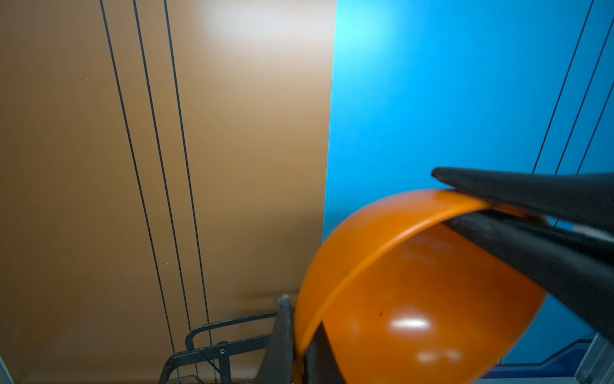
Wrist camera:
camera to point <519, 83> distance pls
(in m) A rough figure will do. 0.29
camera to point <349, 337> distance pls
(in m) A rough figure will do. 0.12
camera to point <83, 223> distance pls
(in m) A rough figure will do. 0.33
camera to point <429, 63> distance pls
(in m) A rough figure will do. 0.28
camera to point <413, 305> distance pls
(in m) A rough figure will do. 0.13
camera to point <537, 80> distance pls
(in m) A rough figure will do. 0.29
